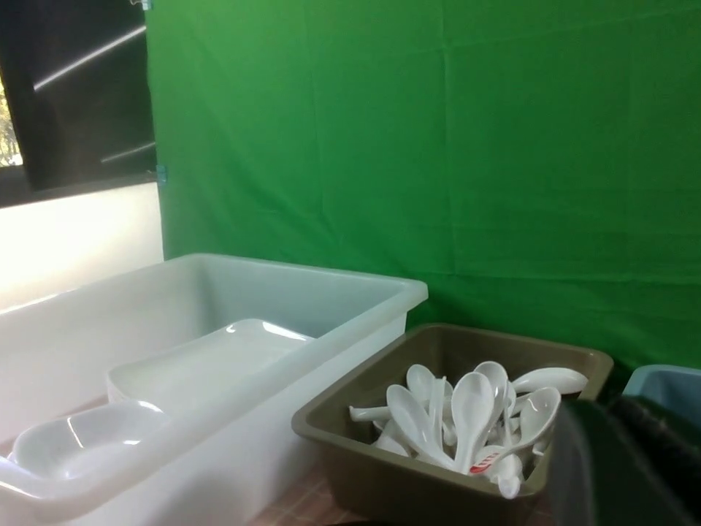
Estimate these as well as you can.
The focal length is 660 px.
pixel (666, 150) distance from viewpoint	25.1 in.
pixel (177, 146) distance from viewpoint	40.0 in.
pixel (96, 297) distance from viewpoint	33.2 in.
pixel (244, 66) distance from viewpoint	35.5 in.
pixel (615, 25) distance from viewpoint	25.0 in.
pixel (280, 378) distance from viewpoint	22.8 in.
